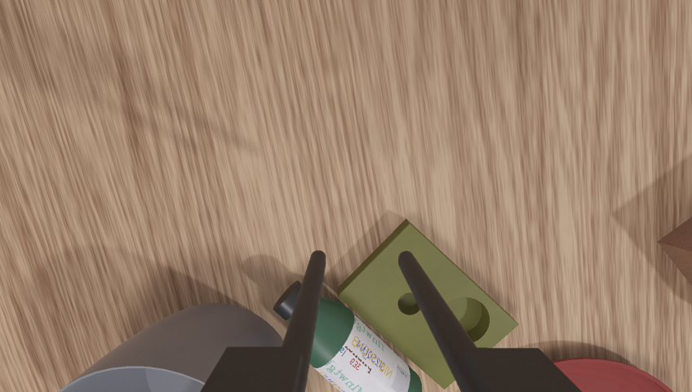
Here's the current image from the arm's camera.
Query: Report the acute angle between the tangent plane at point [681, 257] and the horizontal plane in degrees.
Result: 90°
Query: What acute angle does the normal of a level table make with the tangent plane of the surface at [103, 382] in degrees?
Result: 7°
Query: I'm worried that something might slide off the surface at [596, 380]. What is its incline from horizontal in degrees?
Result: 2°
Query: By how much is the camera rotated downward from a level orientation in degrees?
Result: 81°
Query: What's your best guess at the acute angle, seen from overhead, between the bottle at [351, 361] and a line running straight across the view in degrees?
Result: 45°
